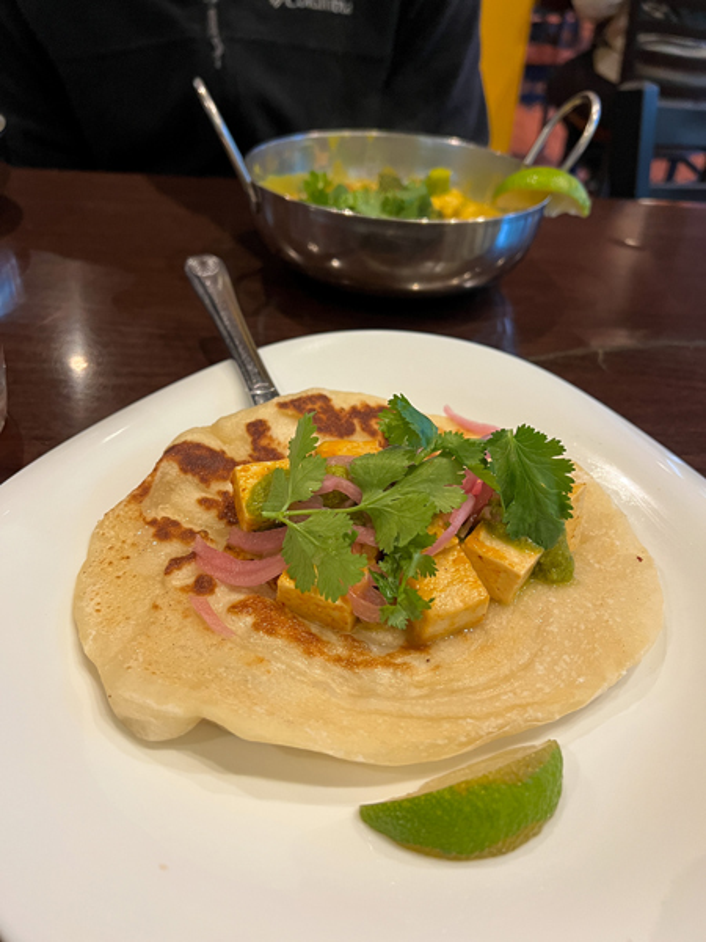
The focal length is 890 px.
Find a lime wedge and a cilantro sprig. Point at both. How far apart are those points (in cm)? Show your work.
Lime wedge: pixel (476, 806), depth ≈ 21.6 cm
Cilantro sprig: pixel (410, 503), depth ≈ 26.2 cm
Offset across the image ≈ 7.3 cm
Depth offset = 26.2 - 21.6 = 4.6 cm
Straight-line distance = √(offset across the image² + depth offset²) = √(7.3² + 4.6²) = 8.6 cm
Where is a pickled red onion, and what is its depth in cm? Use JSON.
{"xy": [237, 565], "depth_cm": 27.8}
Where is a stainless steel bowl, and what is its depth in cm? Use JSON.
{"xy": [389, 237], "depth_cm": 41.3}
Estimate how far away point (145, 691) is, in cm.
23.8
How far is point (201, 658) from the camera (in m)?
0.253
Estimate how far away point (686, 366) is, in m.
0.436
